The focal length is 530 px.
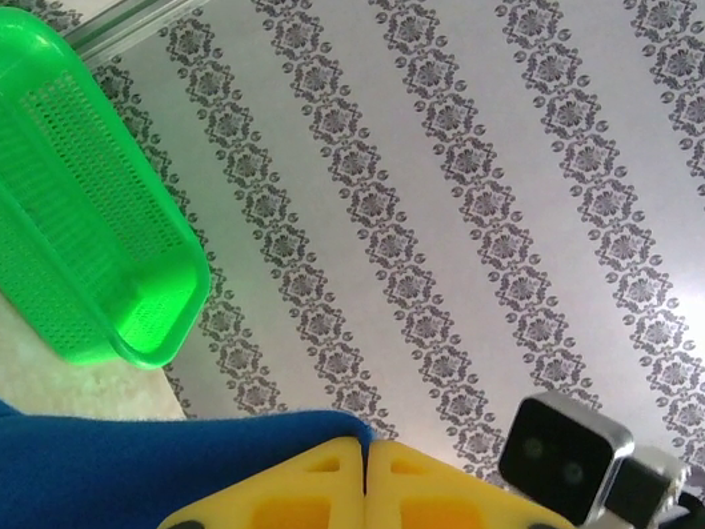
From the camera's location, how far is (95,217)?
2.245 feet

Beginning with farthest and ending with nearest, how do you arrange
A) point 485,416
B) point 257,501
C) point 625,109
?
point 485,416 → point 625,109 → point 257,501

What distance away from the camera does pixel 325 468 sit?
8.1 centimetres

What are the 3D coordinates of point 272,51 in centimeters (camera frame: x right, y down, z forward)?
(-10.4, -27.8, 68.9)

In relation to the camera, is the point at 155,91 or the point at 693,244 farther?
the point at 155,91

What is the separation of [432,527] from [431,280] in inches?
24.75

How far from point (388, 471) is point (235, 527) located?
2.5cm

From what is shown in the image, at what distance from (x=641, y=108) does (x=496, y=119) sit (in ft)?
0.558

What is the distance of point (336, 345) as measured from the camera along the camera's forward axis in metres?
0.727

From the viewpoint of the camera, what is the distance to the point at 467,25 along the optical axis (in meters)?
0.643

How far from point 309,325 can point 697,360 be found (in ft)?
1.656

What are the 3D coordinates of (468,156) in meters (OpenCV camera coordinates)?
(0.147, -0.136, 0.664)

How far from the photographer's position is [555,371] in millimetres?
682

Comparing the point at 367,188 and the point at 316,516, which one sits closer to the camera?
the point at 316,516

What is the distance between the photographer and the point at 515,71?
641 millimetres

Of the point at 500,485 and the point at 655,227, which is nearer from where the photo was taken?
the point at 655,227

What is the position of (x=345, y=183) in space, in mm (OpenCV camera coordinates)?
(-9, -107, 695)

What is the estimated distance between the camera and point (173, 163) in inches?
28.81

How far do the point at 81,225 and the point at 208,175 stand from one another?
6.81 inches

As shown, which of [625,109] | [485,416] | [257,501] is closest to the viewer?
[257,501]

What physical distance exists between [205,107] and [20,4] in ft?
0.749

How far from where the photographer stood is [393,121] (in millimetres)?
674

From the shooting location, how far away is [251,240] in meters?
0.728
